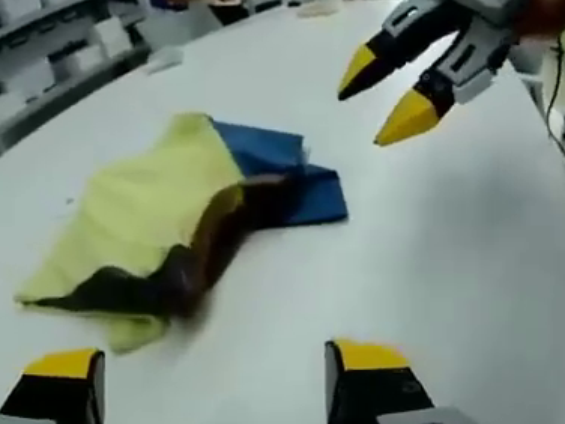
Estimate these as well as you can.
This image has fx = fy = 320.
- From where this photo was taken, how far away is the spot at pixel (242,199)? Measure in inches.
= 10.8
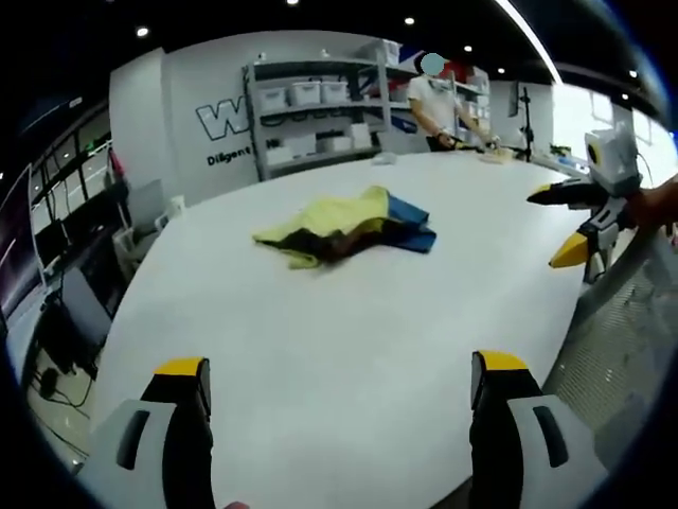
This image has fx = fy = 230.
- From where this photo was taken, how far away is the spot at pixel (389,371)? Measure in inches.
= 7.0
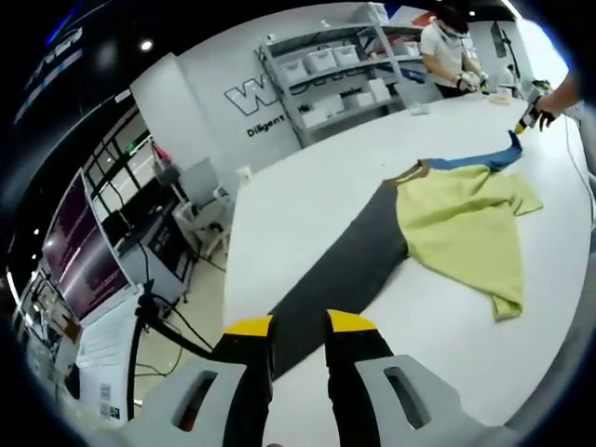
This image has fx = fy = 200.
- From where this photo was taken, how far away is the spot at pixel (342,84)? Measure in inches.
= 89.5
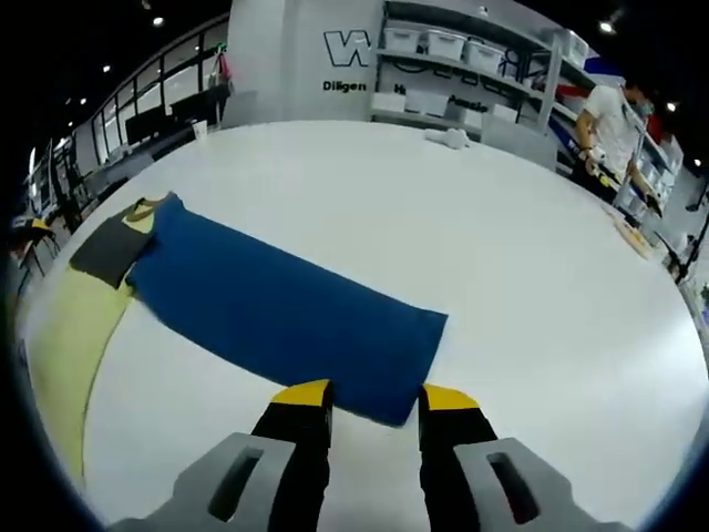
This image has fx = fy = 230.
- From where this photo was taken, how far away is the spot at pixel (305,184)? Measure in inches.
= 12.6
